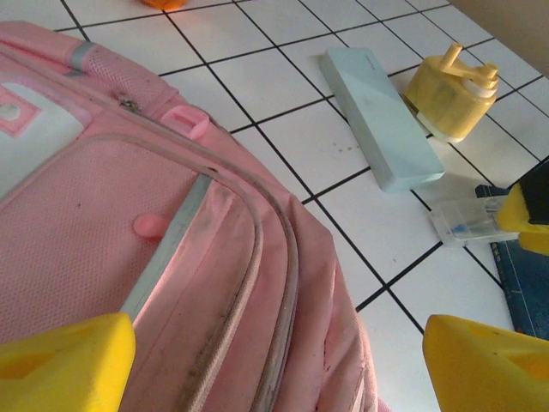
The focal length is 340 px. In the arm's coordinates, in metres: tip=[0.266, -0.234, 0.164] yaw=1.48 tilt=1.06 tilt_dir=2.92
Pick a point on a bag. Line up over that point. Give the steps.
Bag: pixel (132, 214)
Where the gripper would land: (235, 373)
Offset right in the picture ≈ -0.067 m
Offset up in the picture ≈ 0.086 m
Picture right, in the arm's axes = (cos(yaw), sin(yaw)) = (cos(1.48), sin(1.48)) = (0.091, 0.996)
Picture up, in the arm's axes = (-sin(yaw), cos(yaw)) = (-0.996, 0.091)
Move = offset right * picture right + offset up * picture up = -0.067 * (0.091, 0.996) + 0.086 * (-0.996, 0.091) = (-0.092, -0.059) m
New position = tip + move = (0.266, -0.234) + (-0.092, -0.059) = (0.174, -0.293) m
Distance to move = sqrt((-0.092)^2 + (-0.059)^2) = 0.109 m
Lined up already (within 0.02 m)? 0.109 >= 0.02, so no
